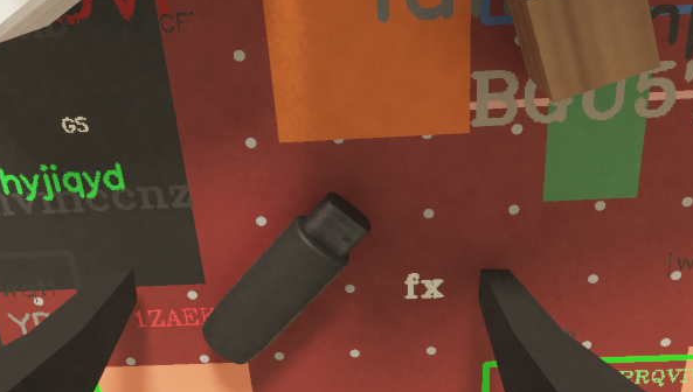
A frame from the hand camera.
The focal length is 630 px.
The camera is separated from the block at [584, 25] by 107 millimeters.
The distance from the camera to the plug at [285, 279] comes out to 137 millimeters.
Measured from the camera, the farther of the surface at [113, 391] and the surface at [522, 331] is the surface at [113, 391].
